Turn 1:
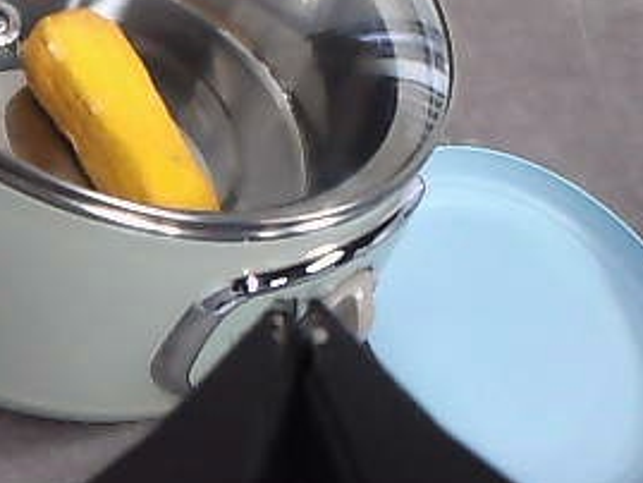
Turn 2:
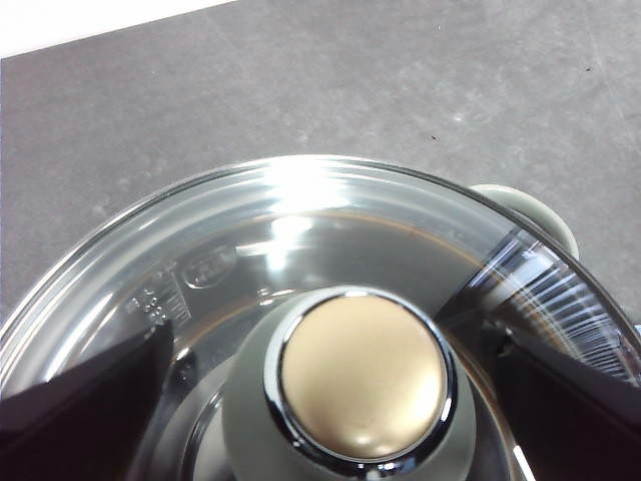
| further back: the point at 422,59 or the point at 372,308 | The point at 422,59. |
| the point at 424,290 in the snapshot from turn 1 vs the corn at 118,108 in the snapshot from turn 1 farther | The point at 424,290 in the snapshot from turn 1. |
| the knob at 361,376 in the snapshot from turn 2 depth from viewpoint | 10.6 cm. |
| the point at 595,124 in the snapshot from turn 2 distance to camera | 44.9 cm. |
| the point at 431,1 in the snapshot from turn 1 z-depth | 44.6 cm. |
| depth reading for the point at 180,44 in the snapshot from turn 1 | 48.2 cm. |
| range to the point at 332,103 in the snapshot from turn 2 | 44.5 cm. |
